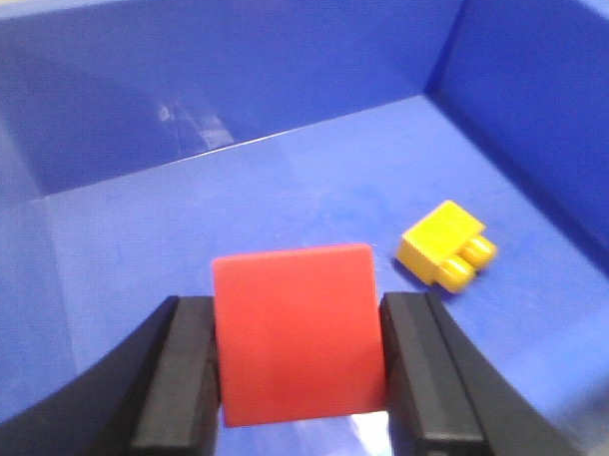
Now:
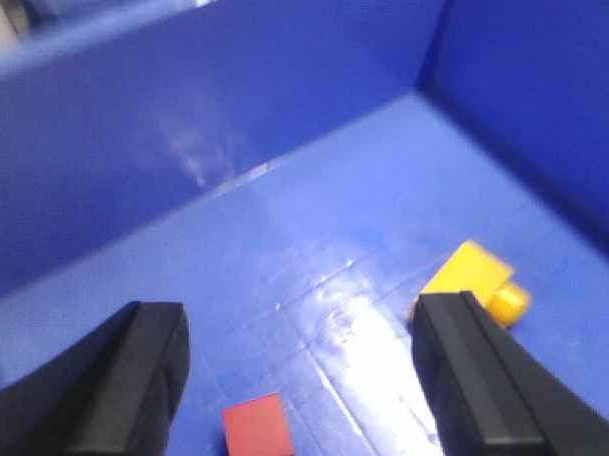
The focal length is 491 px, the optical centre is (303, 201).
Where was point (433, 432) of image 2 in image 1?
hidden
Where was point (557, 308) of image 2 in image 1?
[520, 268]
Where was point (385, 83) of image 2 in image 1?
[401, 78]
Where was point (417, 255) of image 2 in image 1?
[409, 213]
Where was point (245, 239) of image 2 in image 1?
[266, 182]
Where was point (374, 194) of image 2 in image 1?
[380, 164]
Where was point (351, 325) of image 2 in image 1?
hidden
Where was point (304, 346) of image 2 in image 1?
hidden
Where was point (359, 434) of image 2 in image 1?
hidden
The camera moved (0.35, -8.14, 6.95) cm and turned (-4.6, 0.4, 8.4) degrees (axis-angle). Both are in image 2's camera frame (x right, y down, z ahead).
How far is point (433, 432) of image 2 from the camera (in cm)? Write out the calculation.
In image 1: hidden, so can't triangulate
Depth: about 30.6 cm
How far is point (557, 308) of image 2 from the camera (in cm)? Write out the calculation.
In image 1: (520, 268)
Lens distortion: small
Without the rotation = (520, 268) rotated by (4.6, -0.4, -8.4) degrees = (519, 196)
Disparity in y = 196 - 308 = -112 px
Pixels from centre = 196 - 201 = -5 px
Depth = (focal length * move down - pixels from centre * move ahead) / disparity = (491 * (-8.14) - (-5) * 6.95) / (-112) = (-3996.74 - (-34.75)) / (-112) = -3961.99 / (-112) = 35.4 cm
